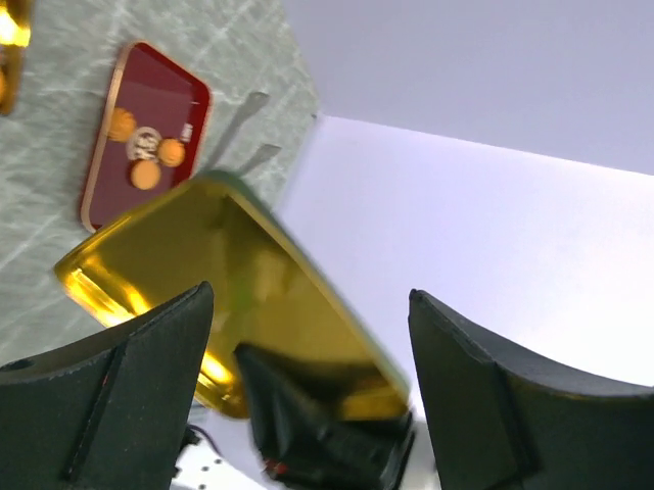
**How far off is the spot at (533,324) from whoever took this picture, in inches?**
30.4 inches.

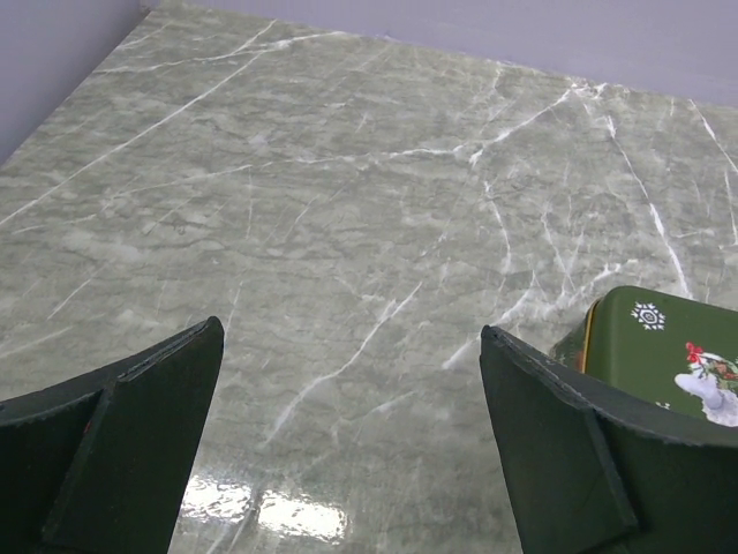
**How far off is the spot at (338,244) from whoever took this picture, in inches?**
11.5 inches.

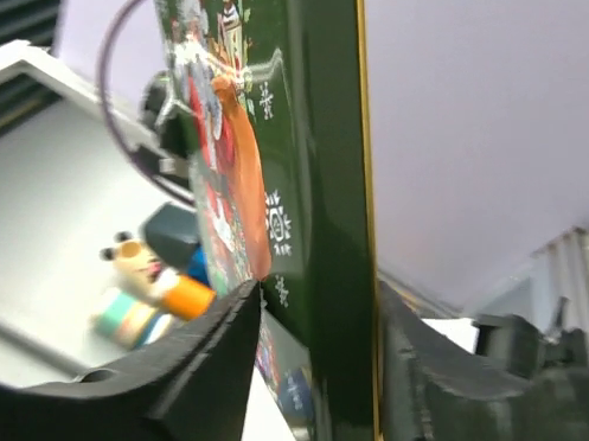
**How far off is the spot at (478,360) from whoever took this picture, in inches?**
3.1 inches.

